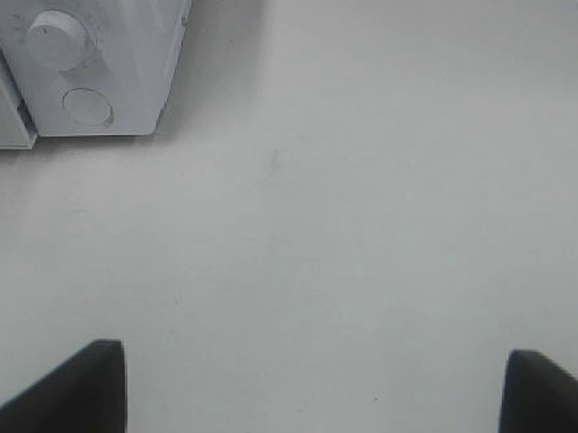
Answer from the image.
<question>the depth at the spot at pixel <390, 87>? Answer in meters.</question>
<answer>0.58m</answer>
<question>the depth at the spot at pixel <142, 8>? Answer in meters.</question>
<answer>0.50m</answer>
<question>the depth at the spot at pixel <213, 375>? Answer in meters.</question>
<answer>0.40m</answer>
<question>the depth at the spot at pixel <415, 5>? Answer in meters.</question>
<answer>0.66m</answer>
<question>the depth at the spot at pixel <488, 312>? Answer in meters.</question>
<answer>0.41m</answer>
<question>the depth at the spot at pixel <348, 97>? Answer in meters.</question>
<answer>0.57m</answer>
